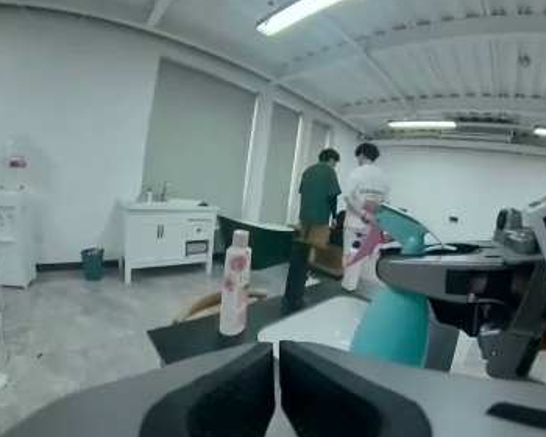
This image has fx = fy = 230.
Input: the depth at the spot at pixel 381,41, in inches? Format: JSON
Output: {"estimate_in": 76.6}
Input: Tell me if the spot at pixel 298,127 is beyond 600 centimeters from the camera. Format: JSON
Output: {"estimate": false}
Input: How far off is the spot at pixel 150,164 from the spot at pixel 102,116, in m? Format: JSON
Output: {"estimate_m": 0.741}
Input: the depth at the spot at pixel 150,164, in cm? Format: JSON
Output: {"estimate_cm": 247.8}
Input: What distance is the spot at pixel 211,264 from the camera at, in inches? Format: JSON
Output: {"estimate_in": 115.5}
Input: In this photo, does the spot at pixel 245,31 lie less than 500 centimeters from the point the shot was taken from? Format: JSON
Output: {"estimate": true}
